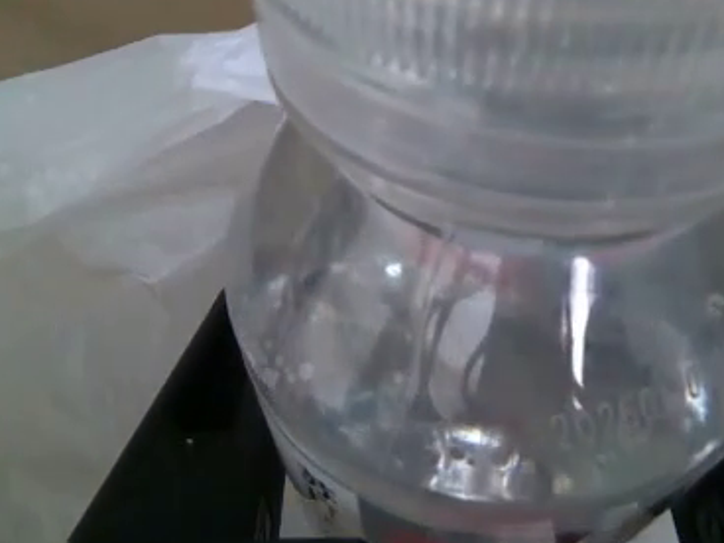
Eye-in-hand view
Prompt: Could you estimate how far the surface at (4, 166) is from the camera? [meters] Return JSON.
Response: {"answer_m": 0.165}

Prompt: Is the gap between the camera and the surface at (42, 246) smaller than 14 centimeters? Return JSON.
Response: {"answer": false}

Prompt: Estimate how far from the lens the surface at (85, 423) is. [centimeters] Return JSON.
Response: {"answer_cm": 20.6}

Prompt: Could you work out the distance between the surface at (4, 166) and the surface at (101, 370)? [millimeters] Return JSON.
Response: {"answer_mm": 75}

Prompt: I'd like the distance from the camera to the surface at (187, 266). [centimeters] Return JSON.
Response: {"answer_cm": 22.7}

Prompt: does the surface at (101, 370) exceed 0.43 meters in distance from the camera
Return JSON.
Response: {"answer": false}

